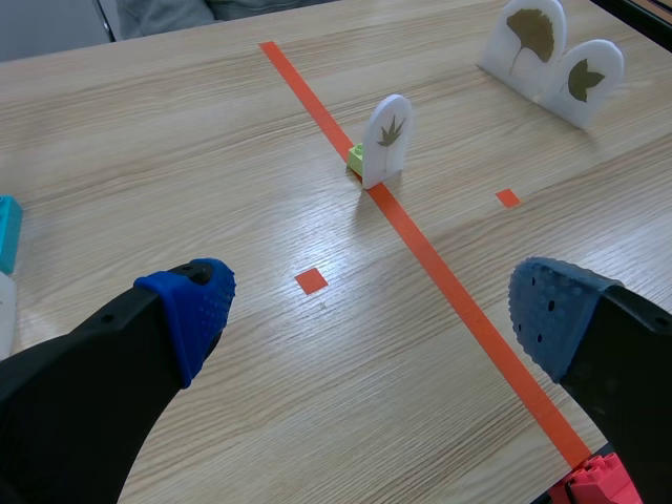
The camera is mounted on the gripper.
[request] Please tell me the depth of the green brick at (356, 159) as seen from the camera.
[reply] Approximately 38.8 centimetres.
[request] Is the spot at (394, 101) set back farther from the camera than the spot at (201, 105)? Write 1 for yes and 0 for no.
[reply] 0
[request] The spot at (471, 107) is further than the spot at (295, 229) by how much?
[reply] Approximately 11.1 centimetres.
[request] What depth does the camera see the spot at (652, 102) at?
[reply] Approximately 50.9 centimetres.
[request] How long would a straight line from the spot at (148, 197) to the green brick at (356, 159) be?
[reply] Approximately 19.1 centimetres.
